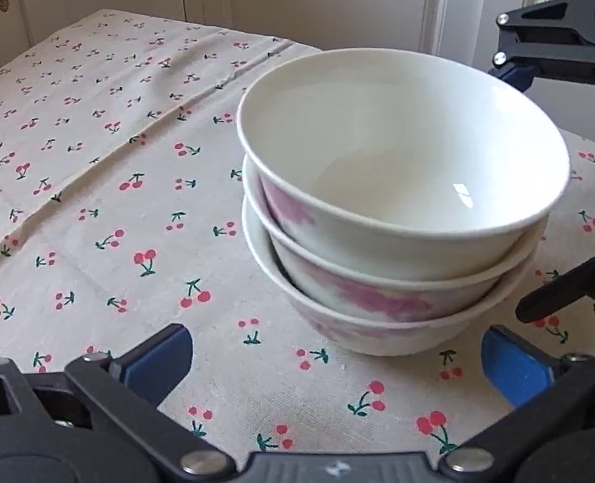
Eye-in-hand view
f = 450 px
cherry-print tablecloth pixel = (57, 191)
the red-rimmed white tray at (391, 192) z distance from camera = Not found
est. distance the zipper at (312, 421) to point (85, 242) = No zipper visible
